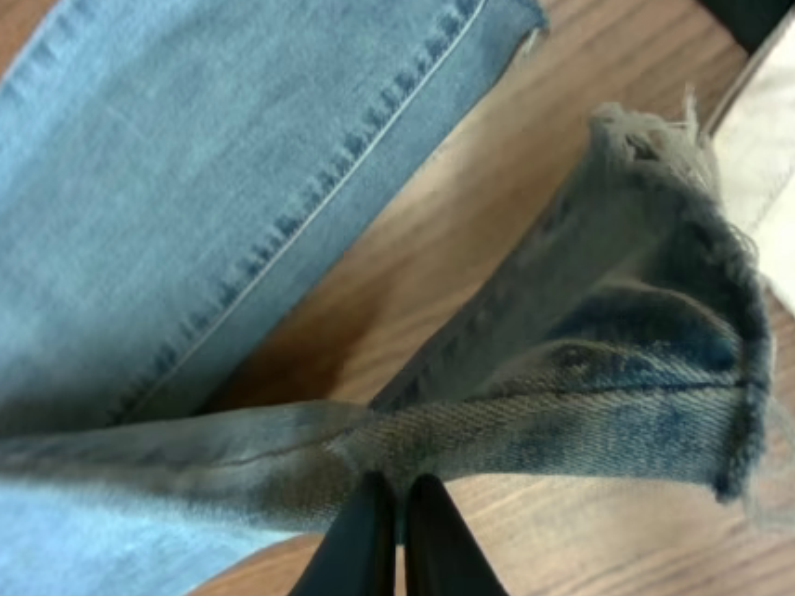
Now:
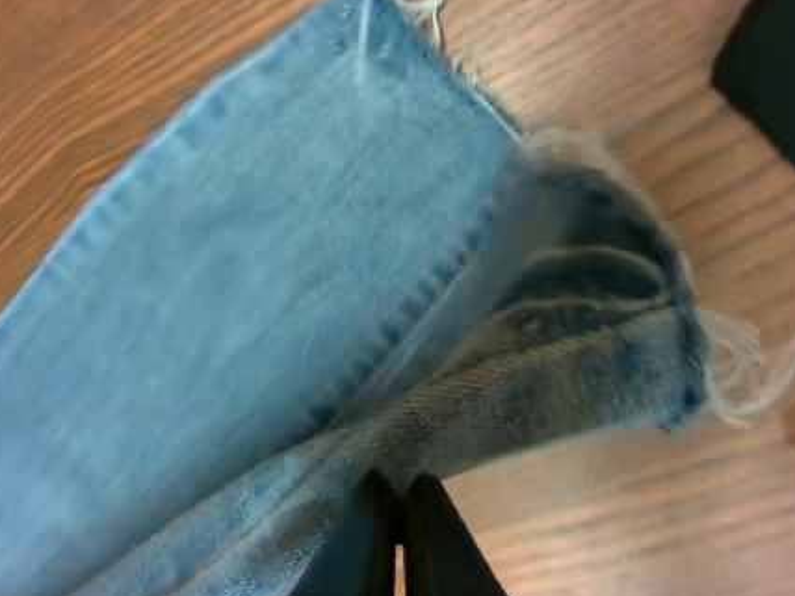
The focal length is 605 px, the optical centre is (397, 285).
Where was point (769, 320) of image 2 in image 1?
[615, 83]
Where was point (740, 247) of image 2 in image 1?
[581, 17]
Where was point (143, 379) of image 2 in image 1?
[60, 218]
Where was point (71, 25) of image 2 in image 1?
out of view
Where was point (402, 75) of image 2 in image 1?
out of view
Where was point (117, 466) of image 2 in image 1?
[47, 310]
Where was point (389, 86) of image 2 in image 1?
out of view
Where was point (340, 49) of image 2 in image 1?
out of view
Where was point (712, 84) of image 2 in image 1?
out of view
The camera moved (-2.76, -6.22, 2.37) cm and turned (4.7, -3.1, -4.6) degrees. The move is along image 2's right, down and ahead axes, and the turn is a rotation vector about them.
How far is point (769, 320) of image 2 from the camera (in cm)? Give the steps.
Match in image 1: (615, 83)
Lens distortion: small
Without the rotation = (615, 83) rotated by (-4.7, 3.1, 4.6) degrees = (661, 152)
Parallax in y = 152 − 320 = -168 px
Pixels from centre = 152 − 285 = -133 px
Depth = (focal length × move down − pixels from centre × move ahead) ÷ parallax = (605 × (-6.22) − (-133) × 2.37) ÷ (-168) = (-3763.1 − (-315.21)) ÷ (-168) = -3447.89 ÷ (-168) = 20.5 cm
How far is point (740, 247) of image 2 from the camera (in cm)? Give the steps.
Match in image 1: (581, 17)
Lens distortion: small
Without the rotation = (581, 17) rotated by (-4.7, 3.1, 4.6) degrees = (630, 86)
Parallax in y = 86 − 247 = -161 px
Pixels from centre = 86 − 285 = -199 px
Depth = (focal length × move down − pixels from centre × move ahead) ÷ parallax = (605 × (-6.22) − (-199) × 2.37) ÷ (-161) = (-3763.1 − (-471.63)) ÷ (-161) = -3291.47 ÷ (-161) = 20.4 cm
